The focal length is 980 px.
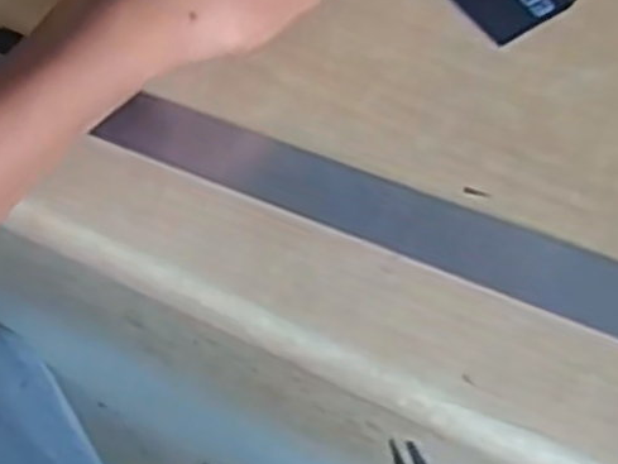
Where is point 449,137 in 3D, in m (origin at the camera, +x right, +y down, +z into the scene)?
(0.052, -0.035, 0.368)

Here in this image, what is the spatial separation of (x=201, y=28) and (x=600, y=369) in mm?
175

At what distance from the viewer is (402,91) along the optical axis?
0.377 m

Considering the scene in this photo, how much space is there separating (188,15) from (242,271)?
8.9 cm

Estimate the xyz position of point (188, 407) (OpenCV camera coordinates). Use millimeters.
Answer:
(-92, 133, 744)

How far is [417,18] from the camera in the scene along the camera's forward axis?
0.395 metres

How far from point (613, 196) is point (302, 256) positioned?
114 mm

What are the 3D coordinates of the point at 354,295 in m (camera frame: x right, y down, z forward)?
(0.015, 0.021, 0.336)

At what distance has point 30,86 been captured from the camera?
1.030 ft

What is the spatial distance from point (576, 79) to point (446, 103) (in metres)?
0.052

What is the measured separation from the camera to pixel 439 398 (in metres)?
0.323

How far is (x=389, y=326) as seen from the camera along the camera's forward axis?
0.333 m

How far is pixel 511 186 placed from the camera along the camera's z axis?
1.178 ft

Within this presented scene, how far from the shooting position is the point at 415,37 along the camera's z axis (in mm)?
390

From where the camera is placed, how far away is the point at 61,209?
1.179ft

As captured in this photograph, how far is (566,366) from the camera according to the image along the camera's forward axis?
327mm
